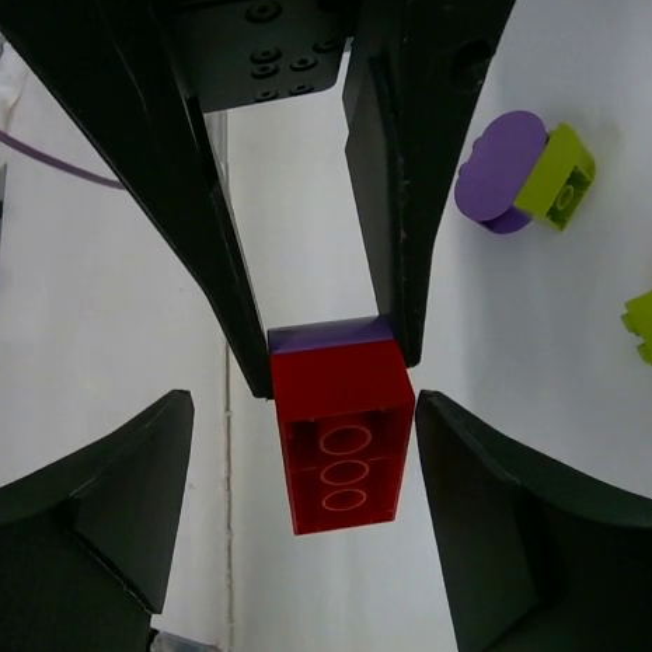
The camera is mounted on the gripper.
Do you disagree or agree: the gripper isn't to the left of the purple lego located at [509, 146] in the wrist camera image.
disagree

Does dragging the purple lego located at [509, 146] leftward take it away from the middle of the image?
no

